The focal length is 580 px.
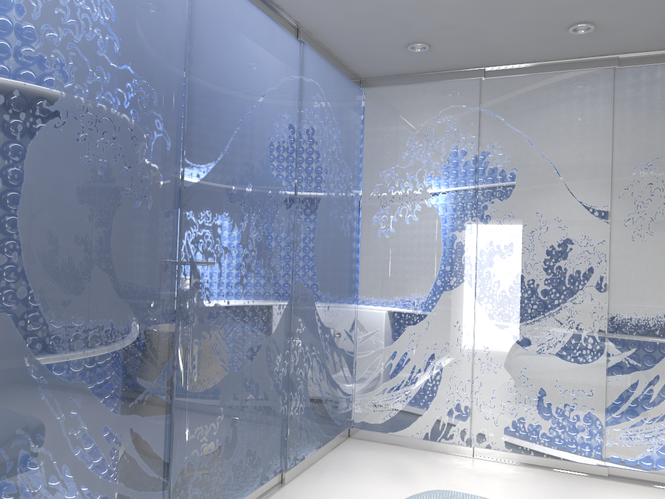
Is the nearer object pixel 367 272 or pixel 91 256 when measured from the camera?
pixel 91 256

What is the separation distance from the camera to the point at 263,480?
3242 mm

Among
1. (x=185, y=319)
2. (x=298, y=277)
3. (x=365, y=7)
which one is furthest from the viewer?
(x=298, y=277)

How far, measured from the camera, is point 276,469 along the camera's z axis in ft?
11.1

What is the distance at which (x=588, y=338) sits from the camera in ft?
12.4

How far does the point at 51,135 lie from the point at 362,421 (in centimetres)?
318

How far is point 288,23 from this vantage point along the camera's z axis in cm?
337

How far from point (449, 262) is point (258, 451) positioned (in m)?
1.88

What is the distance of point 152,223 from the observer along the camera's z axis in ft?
7.81

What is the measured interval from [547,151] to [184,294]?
2.67m

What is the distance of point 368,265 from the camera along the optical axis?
438 centimetres

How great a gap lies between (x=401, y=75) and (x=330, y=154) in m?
0.92

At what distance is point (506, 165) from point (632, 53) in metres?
1.03

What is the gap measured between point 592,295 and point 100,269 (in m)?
3.07

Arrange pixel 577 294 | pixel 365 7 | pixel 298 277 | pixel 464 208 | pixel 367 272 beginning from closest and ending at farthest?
pixel 365 7, pixel 298 277, pixel 577 294, pixel 464 208, pixel 367 272

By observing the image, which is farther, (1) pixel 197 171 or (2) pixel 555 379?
(2) pixel 555 379

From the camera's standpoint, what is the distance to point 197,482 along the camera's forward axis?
2666 mm

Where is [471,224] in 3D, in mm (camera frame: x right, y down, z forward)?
(983, -177, 4083)

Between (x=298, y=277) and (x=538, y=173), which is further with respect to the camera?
(x=538, y=173)

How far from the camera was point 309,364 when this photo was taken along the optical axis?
371cm

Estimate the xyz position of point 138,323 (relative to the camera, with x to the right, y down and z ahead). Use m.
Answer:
(-0.78, 0.30, 2.31)

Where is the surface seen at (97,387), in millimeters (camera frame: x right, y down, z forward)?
(-867, 510, 2126)

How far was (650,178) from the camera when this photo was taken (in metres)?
3.70
